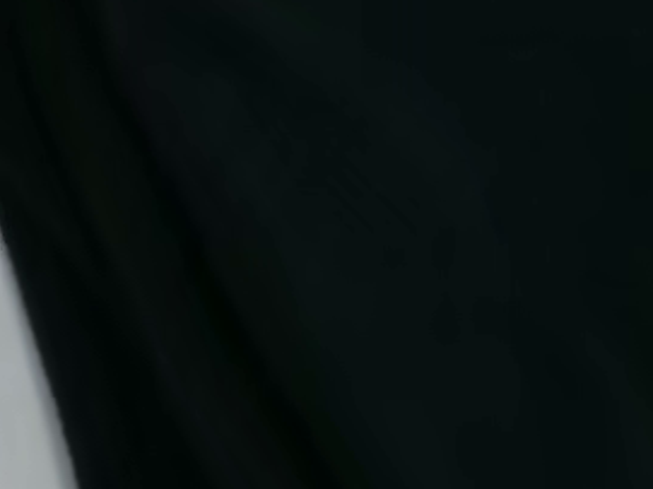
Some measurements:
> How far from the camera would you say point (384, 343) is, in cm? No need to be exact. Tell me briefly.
The camera sees point (384, 343) at a depth of 22 cm.
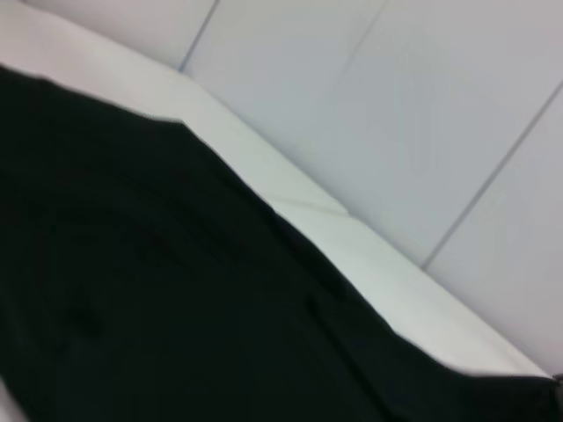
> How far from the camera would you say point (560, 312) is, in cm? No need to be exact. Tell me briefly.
The camera sees point (560, 312) at a depth of 90 cm.
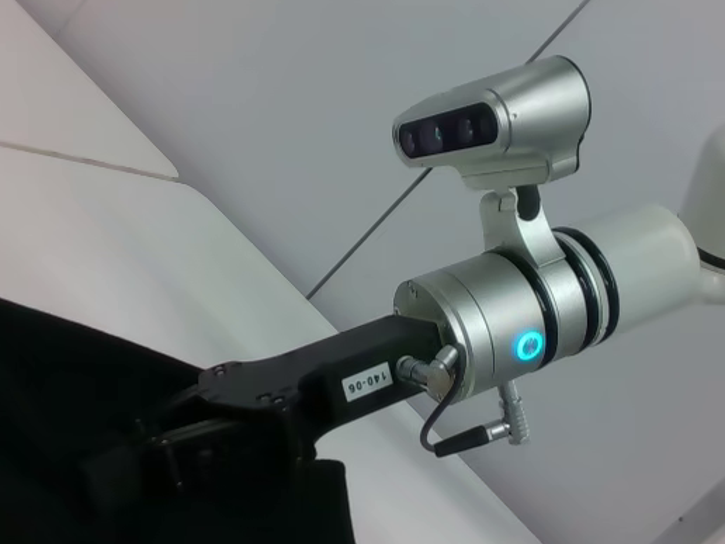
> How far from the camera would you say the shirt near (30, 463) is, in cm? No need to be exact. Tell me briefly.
The camera sees the shirt near (30, 463) at a depth of 33 cm.
